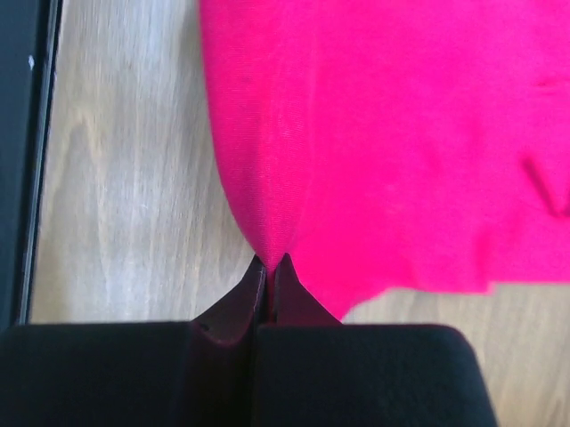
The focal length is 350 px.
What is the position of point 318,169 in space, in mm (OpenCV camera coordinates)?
(19, -28, 212)

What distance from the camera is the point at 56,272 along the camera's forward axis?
20.9 centimetres

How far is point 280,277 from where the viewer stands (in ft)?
0.371

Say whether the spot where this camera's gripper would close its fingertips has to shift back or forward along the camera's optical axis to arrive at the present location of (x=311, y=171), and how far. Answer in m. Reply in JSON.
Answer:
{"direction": "forward", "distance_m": 0.056}

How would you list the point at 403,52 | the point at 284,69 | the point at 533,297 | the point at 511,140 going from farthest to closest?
the point at 533,297 > the point at 511,140 > the point at 403,52 > the point at 284,69

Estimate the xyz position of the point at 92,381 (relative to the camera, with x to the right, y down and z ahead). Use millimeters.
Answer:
(-17, 15, 31)

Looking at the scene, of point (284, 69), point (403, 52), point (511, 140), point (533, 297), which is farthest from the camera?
point (533, 297)

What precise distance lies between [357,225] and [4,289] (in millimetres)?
217

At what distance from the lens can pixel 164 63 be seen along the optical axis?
0.201 meters

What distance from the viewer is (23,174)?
0.650ft

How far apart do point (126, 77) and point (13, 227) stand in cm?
10.9

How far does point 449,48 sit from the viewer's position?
0.214 metres

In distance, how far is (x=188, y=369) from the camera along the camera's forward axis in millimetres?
38

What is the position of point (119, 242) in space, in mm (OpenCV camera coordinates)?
(-102, 17, 212)

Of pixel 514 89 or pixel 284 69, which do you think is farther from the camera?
pixel 514 89

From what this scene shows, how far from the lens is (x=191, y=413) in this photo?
40 mm

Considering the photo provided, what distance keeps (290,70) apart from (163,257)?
135 mm

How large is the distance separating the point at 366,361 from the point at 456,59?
0.238 metres

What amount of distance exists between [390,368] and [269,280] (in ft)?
0.278

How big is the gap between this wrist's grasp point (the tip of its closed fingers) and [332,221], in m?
0.078

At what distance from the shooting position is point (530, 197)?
0.241 metres

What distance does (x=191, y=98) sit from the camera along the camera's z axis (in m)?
0.206

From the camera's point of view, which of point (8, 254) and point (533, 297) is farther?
point (533, 297)

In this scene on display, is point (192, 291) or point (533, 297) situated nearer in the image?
point (192, 291)

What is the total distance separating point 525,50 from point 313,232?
0.180 metres

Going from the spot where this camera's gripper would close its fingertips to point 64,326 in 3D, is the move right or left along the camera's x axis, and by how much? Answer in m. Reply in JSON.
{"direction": "left", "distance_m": 0.016}

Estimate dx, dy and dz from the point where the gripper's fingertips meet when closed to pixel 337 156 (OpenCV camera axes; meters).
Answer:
(0.037, -0.056, 0.066)
